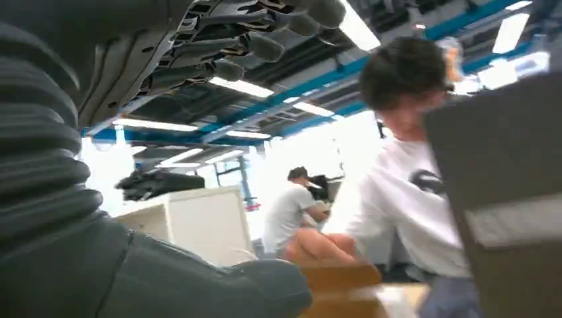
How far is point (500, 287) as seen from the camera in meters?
0.229

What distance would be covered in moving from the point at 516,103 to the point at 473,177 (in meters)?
0.063

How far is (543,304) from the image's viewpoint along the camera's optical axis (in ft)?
0.724

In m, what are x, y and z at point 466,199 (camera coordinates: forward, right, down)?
(0.232, 0.146, 0.029)

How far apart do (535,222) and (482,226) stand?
35mm

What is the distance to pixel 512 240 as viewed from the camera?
8.76 inches

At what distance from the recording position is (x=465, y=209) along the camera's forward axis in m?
0.232

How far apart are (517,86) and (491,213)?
100mm

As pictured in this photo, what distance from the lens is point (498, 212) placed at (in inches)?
8.83

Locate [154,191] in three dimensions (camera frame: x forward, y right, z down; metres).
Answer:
(0.621, -0.291, 0.059)

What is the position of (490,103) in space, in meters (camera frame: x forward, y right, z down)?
(0.221, 0.158, -0.047)

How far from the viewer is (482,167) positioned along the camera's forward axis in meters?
0.226

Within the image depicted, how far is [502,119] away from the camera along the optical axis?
21.8 centimetres

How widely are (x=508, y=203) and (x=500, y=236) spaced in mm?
28

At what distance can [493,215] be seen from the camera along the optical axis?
225 millimetres

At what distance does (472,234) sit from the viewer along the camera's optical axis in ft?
0.762
